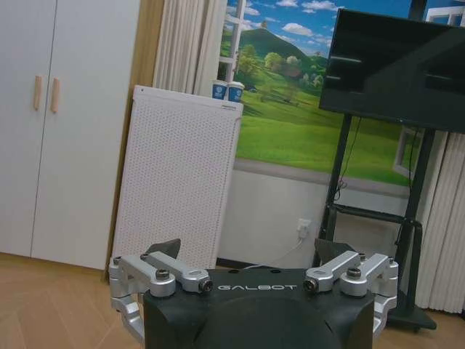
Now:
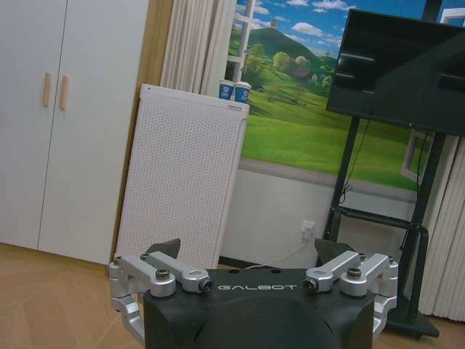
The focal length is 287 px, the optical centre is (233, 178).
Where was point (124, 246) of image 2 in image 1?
[120, 249]
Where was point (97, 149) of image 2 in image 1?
[91, 152]
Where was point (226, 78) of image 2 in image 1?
[219, 78]
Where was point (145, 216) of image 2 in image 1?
[141, 218]
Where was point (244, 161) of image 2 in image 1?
[239, 162]
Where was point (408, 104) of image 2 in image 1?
[398, 100]
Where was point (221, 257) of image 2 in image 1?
[218, 258]
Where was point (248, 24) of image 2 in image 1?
[239, 25]
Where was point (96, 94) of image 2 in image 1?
[89, 97]
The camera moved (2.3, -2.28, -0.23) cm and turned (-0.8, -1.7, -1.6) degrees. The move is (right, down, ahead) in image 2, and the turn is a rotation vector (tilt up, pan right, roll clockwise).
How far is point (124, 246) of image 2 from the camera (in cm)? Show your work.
Match in image 1: (120, 249)
Lens distortion: small
With the camera's turn undone = (120, 249) rotated by (0.8, 1.7, 1.6) degrees = (128, 241)
Disparity in y = 241 - 246 = -5 px, too small to triangulate
Estimated depth ≈ 154.9 cm
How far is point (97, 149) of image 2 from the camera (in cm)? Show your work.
Match in image 1: (91, 152)
Lens distortion: small
With the camera's turn undone = (91, 152) rotated by (0.8, 1.7, 1.6) degrees = (102, 145)
Disparity in x = 102 - 97 = 5 px, too small to triangulate
Estimated depth ≈ 147.4 cm
